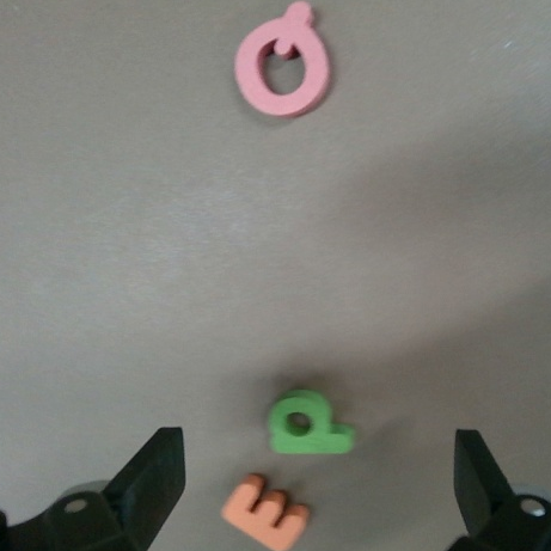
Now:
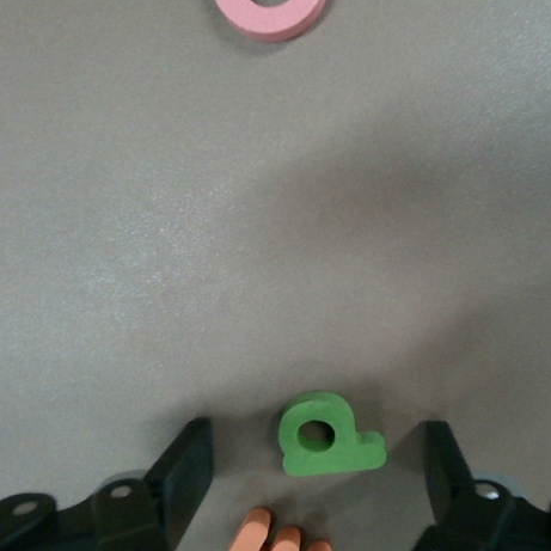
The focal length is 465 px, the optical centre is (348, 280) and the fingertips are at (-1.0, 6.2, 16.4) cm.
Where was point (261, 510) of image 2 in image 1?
[253, 476]
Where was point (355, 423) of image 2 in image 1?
[330, 417]
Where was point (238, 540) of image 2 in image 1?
[234, 497]
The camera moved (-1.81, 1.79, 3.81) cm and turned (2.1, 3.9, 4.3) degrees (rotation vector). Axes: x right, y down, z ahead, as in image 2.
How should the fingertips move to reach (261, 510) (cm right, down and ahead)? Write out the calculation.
In image 1: (253, 476)
Lens distortion: small
Without the rotation = (253, 476) rotated by (-2.1, -3.9, -4.3) degrees = (234, 508)
Disparity in x = 234 − 261 = -27 px
Pixels from centre = 234 − 348 = -114 px
Depth = (focal length × move right − pixels from centre × move ahead) / disparity = (465 × (-1.81) − (-114) × 3.81) / (-27) = (-841.65 − (-434.34)) / (-27) = -407.31 / (-27) = 15.1 cm
Right of the camera = (x − centre x) × depth / focal length = (261 − 348) × 15.1 / 465 = -2.8 cm
Down from the camera = (y − centre y) × depth / focal length = (510 − 280) × 15.1 / 465 = 7.5 cm
Offset = (right, down, depth) − fingertips = (-2.8, 7.5, 15.1) − (-1.0, 6.2, 16.4) = (-1.8, 1.3, -1.3) cm
Between the fingers? maybe
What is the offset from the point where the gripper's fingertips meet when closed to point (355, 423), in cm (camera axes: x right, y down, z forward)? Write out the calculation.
In image 1: (330, 417)
Lens distortion: small
Without the rotation = (330, 417) rotated by (-2.1, -3.9, -4.3) degrees = (309, 439)
Disparity in x = 309 − 355 = -46 px
Pixels from centre = 309 − 348 = -39 px
Depth = (focal length × move right − pixels from centre × move ahead) / disparity = (465 × (-1.81) − (-39) × 3.81) / (-46) = (-841.65 − (-148.59)) / (-46) = -693.06 / (-46) = 15.1 cm
Right of the camera = (x − centre x) × depth / focal length = (355 − 348) × 15.1 / 465 = 0.2 cm
Down from the camera = (y − centre y) × depth / focal length = (423 − 280) × 15.1 / 465 = 4.6 cm
Offset = (right, down, depth) − fingertips = (0.2, 4.6, 15.1) − (-1.0, 6.2, 16.4) = (1.2, -1.6, -1.3) cm
Between the fingers? maybe
